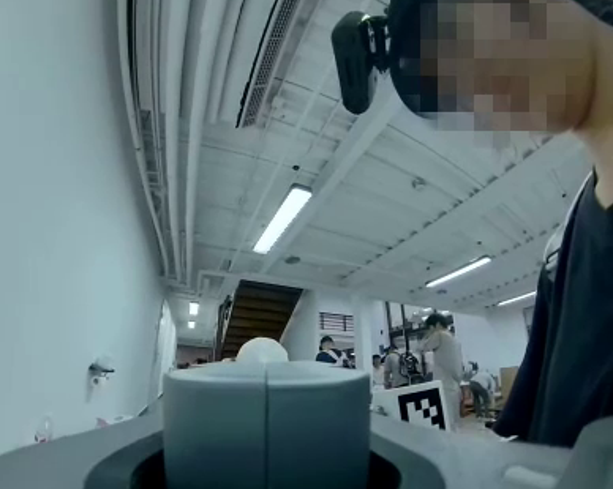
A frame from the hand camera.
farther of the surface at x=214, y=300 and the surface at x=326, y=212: the surface at x=214, y=300
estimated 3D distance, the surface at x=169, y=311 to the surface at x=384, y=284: 13 feet
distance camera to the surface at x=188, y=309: 13 feet
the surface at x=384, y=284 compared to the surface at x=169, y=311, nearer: the surface at x=169, y=311
